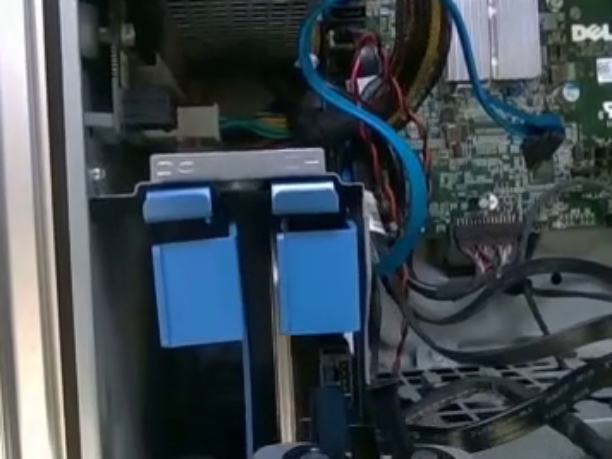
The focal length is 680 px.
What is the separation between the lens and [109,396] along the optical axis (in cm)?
17.8

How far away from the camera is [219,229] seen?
0.174 meters

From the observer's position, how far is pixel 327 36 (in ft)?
0.913

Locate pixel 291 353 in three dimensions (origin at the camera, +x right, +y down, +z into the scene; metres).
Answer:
(-0.004, 0.032, 0.179)

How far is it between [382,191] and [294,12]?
2.71 inches

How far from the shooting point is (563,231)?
0.328 meters

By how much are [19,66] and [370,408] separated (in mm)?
258

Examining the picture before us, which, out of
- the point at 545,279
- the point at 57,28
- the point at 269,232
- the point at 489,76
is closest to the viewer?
the point at 57,28

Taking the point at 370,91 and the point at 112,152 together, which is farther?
the point at 370,91

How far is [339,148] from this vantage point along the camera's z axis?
25.0cm

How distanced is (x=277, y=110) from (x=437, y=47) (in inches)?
3.05

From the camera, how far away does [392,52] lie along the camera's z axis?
10.20 inches

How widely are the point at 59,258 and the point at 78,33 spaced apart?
0.172 feet

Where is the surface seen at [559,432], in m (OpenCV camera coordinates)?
(0.087, 0.069, 0.235)

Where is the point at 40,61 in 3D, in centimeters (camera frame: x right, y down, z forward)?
(-12.6, -8.0, 31.8)

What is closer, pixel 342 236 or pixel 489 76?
pixel 342 236

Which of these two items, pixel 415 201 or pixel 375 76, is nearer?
pixel 415 201

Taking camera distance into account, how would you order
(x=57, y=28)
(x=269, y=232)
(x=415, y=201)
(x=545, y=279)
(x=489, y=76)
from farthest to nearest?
(x=545, y=279), (x=489, y=76), (x=415, y=201), (x=269, y=232), (x=57, y=28)

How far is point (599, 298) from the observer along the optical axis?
0.332 m

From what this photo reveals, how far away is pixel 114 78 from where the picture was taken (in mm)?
180

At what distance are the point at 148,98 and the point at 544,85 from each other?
0.670 feet

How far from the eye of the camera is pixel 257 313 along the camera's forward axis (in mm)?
185

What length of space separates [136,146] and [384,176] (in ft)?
0.309
